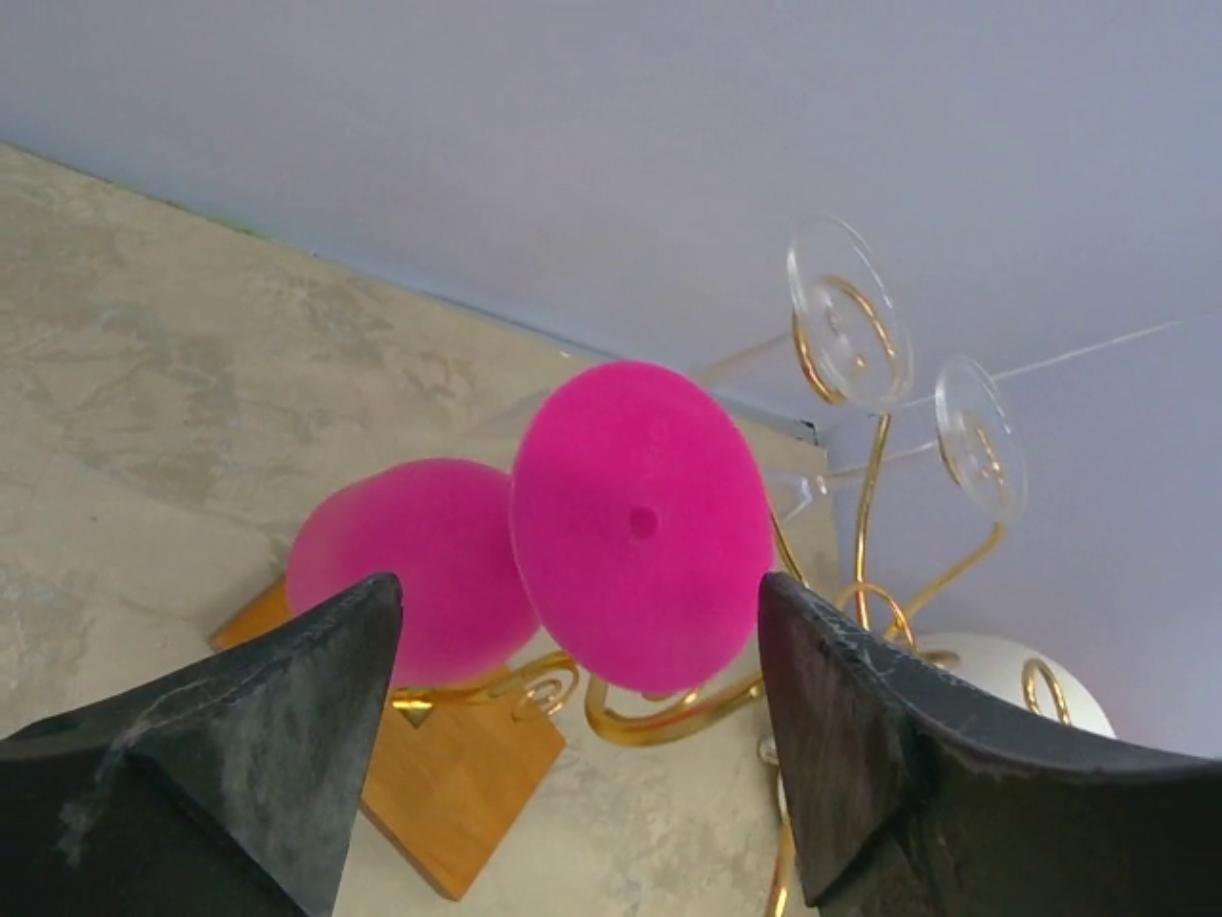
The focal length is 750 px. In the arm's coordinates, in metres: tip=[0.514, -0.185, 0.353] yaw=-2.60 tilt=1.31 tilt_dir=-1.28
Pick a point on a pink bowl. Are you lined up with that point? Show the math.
Pink bowl: at (426, 524)
Going straight down, the gripper lands at: (567, 592)
Error right in the image ~ 0.009 m, ignoring height (the point only appears left of the landing spot because of the viewpoint)
Error up in the image ~ 0.034 m
Image right, in the arm's axes = (cos(yaw), sin(yaw)) = (cos(-2.60), sin(-2.60)) = (-0.857, -0.516)
Image up, in the arm's axes = (-sin(yaw), cos(yaw)) = (0.516, -0.857)
Move = error right * image right + error up * image up = 0.009 * (-0.857, -0.516) + 0.034 * (0.516, -0.857) = (0.010, -0.034) m
Target = tip + move = (0.514, -0.185) + (0.010, -0.034) = (0.524, -0.219) m
Length of the move = sqrt(0.010**2 + (-0.034)**2) = 0.035 m
Lined up (within 0.02 m)? 0.035 >= 0.02, so no
